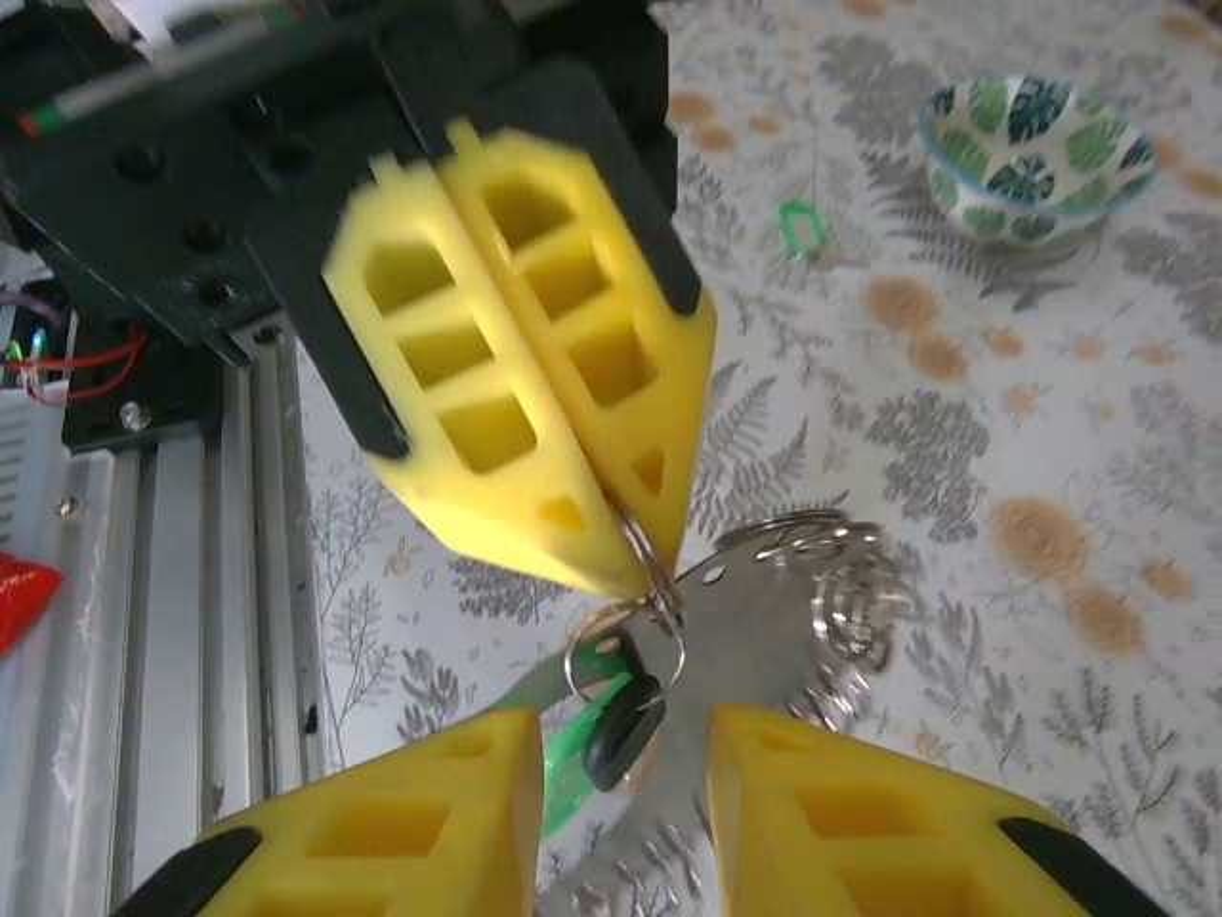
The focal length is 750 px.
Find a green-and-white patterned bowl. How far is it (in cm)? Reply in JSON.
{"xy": [1037, 157], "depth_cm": 44.6}
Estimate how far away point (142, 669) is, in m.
0.296
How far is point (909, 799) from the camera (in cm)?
6.8
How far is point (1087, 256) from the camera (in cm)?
42.9
